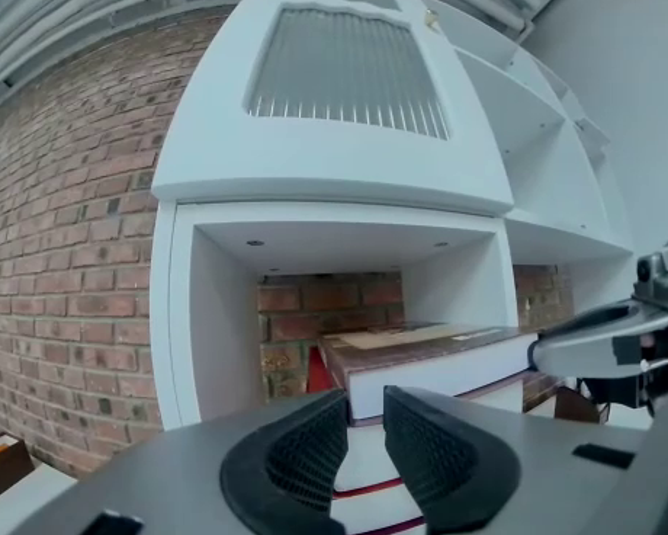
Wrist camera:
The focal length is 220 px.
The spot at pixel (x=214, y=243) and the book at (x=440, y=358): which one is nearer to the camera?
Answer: Going with the book at (x=440, y=358).
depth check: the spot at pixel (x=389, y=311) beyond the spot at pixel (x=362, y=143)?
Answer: yes
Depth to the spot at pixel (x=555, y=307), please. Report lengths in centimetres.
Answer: Approximately 53.9 cm.
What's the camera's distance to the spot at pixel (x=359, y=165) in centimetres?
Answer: That's 14.7 cm.
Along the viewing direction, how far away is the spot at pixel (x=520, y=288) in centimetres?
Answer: Approximately 52.4 cm.
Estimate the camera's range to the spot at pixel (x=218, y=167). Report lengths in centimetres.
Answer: Somewhere near 13.4 cm.
